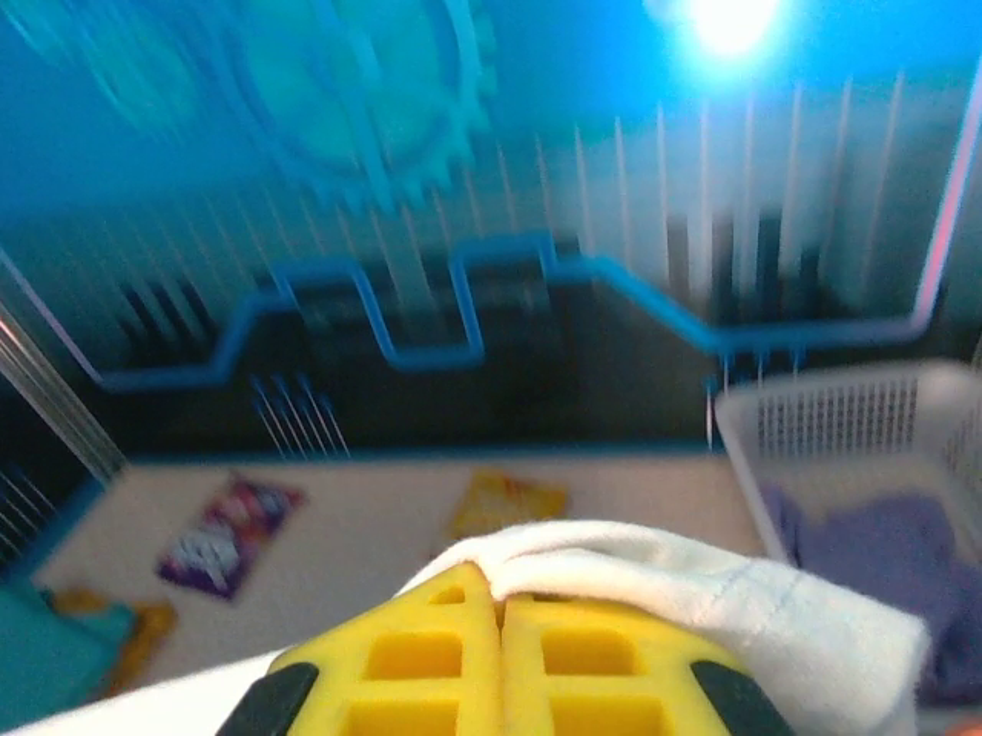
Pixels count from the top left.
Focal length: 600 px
the purple packet seen at (x=230, y=537) max extent:
0.152 m
closer: the teal folded shirt or the purple packet seen at (x=230, y=537):
The teal folded shirt
camera depth of the yellow packet seen at (x=500, y=503):
0.697 m
